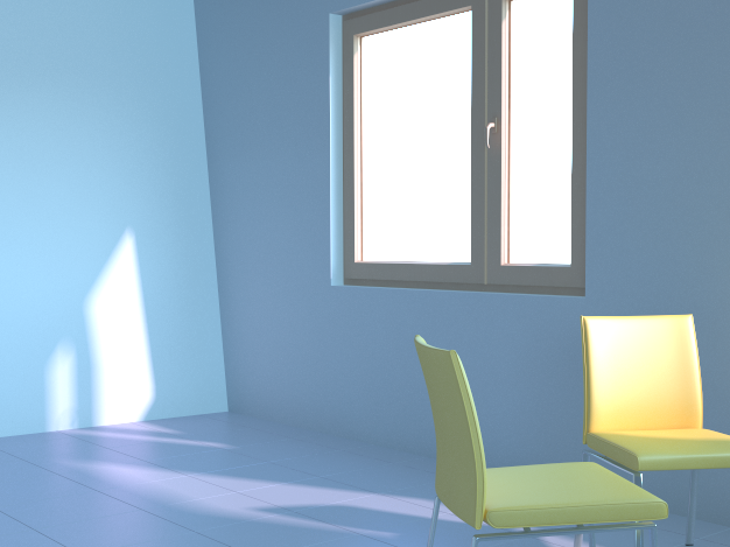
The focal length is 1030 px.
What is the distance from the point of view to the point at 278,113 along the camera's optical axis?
5167 mm

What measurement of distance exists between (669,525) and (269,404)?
8.00 ft

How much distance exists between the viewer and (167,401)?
5372mm

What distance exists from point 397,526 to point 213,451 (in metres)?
1.41

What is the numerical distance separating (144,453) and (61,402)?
77 cm

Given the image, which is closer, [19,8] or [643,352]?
[643,352]

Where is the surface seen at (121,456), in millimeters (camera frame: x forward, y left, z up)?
(4407, 1048, -790)

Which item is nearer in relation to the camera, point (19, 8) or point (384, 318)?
point (384, 318)

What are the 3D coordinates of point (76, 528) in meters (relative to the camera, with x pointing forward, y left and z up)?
(3.29, 0.93, -0.82)

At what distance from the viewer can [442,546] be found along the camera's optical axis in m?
3.11

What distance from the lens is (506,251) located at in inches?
163

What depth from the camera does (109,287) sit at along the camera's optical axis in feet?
17.1

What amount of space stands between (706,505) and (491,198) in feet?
4.72

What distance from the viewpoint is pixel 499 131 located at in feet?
13.5

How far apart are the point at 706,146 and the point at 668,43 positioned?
1.23ft

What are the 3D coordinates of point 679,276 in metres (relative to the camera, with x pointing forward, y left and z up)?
(3.45, -1.04, -0.01)

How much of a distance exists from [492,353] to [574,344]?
1.33 feet

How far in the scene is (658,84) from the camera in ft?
11.5

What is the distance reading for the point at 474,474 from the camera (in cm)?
212

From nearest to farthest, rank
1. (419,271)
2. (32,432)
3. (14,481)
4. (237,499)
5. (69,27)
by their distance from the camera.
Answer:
(237,499)
(14,481)
(419,271)
(32,432)
(69,27)

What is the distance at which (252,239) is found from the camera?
5.37 metres

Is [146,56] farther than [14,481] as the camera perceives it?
Yes

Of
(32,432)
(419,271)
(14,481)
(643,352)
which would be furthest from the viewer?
(32,432)
